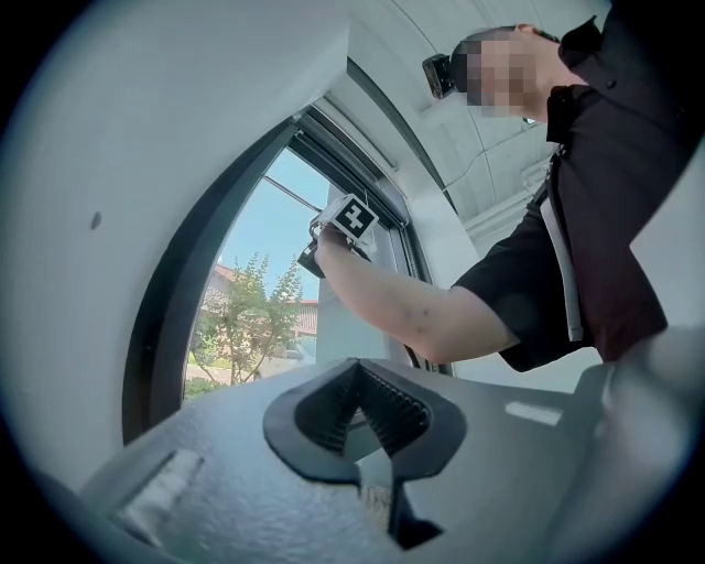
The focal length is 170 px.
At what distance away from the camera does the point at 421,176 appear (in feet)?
3.20

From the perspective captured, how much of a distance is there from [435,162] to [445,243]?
1093 millimetres

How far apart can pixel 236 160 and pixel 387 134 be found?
49.72 inches

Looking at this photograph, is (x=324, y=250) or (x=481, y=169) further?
(x=481, y=169)

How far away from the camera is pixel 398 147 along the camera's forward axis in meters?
1.08

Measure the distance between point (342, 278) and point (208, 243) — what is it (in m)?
0.19

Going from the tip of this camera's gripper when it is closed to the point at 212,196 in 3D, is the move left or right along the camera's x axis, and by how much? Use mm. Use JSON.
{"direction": "left", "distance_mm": 198}

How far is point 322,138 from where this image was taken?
1.567 feet

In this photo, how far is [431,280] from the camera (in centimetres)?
69.0

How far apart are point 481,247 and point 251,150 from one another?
8.341ft

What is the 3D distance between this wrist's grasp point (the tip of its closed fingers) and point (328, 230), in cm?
25.8

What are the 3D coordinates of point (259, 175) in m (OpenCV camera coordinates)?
(-0.186, -0.198, 0.263)

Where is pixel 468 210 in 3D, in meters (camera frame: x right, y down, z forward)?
(1.528, -0.920, 1.913)

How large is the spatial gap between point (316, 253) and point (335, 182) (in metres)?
0.48

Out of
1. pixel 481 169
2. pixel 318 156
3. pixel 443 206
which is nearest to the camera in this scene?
pixel 318 156

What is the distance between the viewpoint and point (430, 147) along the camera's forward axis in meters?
1.13

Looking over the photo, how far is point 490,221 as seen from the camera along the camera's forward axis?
65.82 inches

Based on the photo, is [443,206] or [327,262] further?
[443,206]

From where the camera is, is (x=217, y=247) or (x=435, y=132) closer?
(x=217, y=247)

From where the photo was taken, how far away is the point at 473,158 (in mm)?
1324

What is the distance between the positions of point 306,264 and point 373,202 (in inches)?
19.87

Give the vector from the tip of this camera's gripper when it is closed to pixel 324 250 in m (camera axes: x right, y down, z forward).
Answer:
(-0.066, -0.104, 0.187)

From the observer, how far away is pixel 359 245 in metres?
0.28

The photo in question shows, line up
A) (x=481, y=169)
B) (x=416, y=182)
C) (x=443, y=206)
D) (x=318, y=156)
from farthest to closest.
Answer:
(x=481, y=169), (x=416, y=182), (x=443, y=206), (x=318, y=156)

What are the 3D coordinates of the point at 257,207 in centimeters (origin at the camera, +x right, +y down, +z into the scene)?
(-24.7, -17.7, 36.0)

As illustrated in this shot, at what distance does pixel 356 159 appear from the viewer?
109.5cm
